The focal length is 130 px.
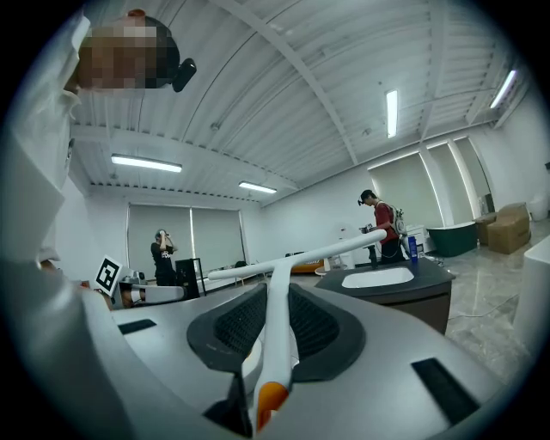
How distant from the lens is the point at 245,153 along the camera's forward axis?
8.011 feet

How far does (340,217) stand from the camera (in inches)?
142.70

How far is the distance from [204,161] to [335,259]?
12.753 ft

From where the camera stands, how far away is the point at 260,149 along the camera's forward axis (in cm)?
242.2

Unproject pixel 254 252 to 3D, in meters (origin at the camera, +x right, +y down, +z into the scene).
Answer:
(-0.875, 1.270, 4.921)

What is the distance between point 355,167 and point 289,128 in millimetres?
2485

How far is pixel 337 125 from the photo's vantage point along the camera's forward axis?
5.819 ft

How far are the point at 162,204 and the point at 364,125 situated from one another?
519.0 cm

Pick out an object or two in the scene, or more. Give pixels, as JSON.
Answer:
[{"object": "handle", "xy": [277, 335]}]

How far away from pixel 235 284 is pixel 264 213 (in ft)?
10.133

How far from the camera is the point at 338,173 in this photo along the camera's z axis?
3.673 meters

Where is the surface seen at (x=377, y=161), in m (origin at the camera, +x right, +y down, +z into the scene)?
(2.807, -1.614, 2.935)

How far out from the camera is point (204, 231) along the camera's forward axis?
3.814 m

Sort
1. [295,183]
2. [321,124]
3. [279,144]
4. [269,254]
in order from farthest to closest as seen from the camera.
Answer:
[269,254] → [295,183] → [279,144] → [321,124]

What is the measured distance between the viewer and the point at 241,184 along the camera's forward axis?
2898 millimetres

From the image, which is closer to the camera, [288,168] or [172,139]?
[172,139]

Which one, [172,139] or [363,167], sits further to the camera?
[363,167]

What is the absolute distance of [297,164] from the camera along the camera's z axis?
3200mm
